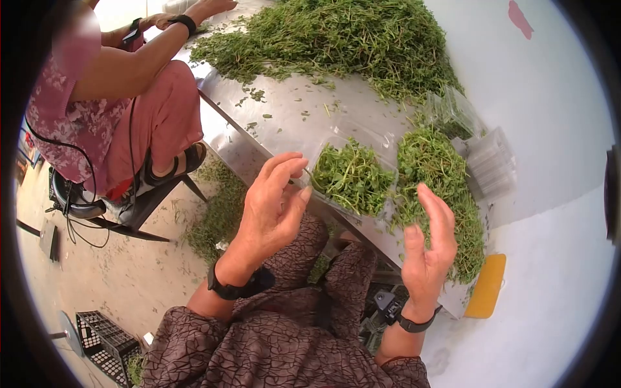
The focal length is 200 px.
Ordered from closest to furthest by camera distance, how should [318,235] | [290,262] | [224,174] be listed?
[290,262] → [318,235] → [224,174]

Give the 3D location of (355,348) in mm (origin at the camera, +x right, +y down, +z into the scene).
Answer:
(65, 265, 264)

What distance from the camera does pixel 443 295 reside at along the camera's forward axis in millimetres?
312

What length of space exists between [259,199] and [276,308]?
0.820 ft

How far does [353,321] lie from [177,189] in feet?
3.422

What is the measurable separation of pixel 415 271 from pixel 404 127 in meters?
0.344

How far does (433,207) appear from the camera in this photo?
197mm

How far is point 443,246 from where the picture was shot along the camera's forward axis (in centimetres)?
18.0

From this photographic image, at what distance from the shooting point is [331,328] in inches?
13.07

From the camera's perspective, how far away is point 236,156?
884mm

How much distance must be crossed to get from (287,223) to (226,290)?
0.123 metres

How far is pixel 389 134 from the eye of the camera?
37.9 cm

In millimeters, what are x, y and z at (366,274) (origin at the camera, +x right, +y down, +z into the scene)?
(120, 198, 451)

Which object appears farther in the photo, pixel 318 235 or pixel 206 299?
pixel 318 235

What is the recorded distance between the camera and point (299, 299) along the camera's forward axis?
0.372 meters

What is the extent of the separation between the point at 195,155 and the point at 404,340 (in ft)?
2.437

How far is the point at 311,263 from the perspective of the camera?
455 mm

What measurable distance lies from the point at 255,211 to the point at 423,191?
0.628ft

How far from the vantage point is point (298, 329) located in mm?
262

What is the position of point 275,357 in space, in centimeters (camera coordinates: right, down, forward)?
(-5.4, 20.8, 18.6)

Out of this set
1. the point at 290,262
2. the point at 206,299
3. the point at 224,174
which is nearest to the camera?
the point at 206,299

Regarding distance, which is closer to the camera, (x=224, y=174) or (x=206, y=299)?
(x=206, y=299)
